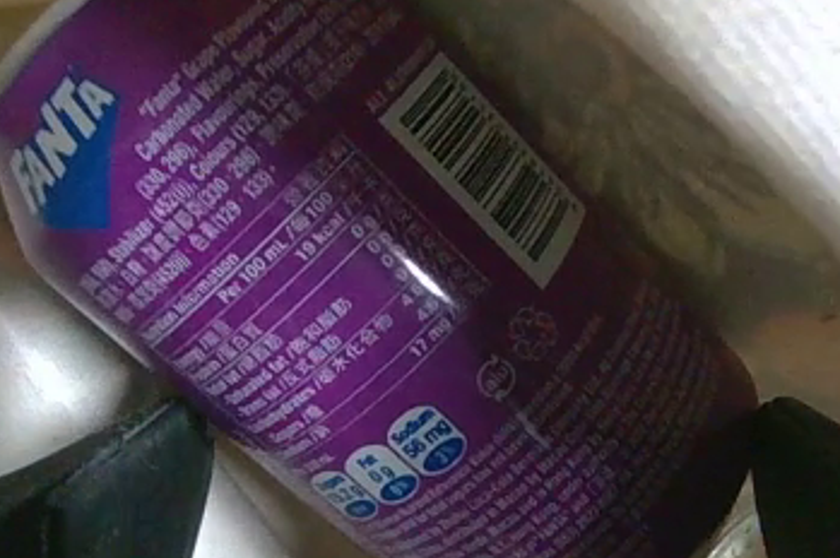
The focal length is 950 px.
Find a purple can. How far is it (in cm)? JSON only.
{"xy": [273, 183], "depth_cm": 11.0}
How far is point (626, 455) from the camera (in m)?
0.126
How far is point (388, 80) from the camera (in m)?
0.116
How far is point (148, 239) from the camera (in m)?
0.111
